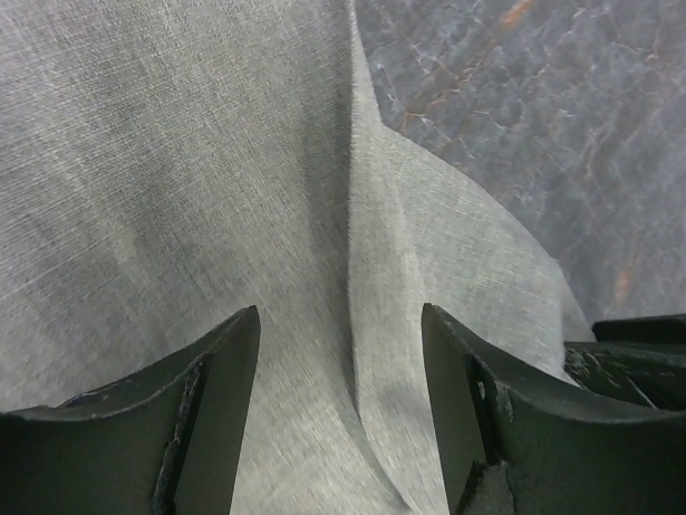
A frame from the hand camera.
please estimate depth for point <44, 277>
Answer in centimeters. Round it. Number only.
Answer:
13
Distance from point <44, 277> to point <660, 349> in centimeters? Round it. Number only.
Answer:
24
Checking: how far is point <52, 127> from my camera right now in centimeters? Round it. Number only.
Answer:
13
Point <52, 127> is how far from point <50, 352> in centimeters? Round it. Number only.
Answer:
7
